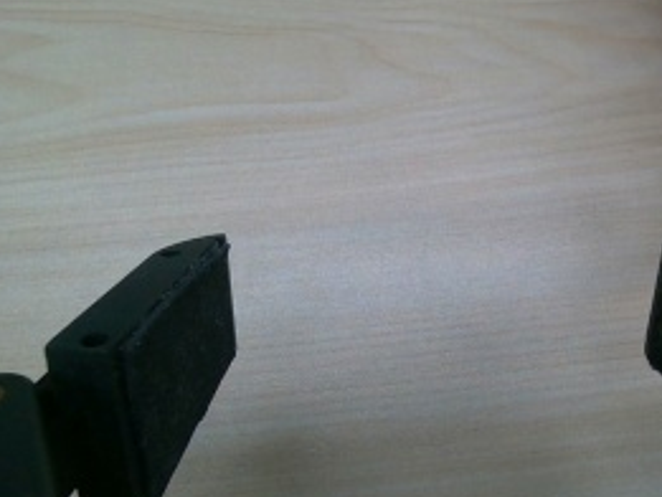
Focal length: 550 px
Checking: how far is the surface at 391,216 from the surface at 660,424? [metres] 0.086 metres
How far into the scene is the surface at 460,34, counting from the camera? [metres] 0.180 metres
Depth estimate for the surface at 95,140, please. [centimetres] 16.6 centimetres
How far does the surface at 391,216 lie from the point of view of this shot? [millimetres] 151 millimetres
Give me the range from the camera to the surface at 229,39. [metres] 0.182 metres
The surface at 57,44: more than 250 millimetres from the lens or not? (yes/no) no
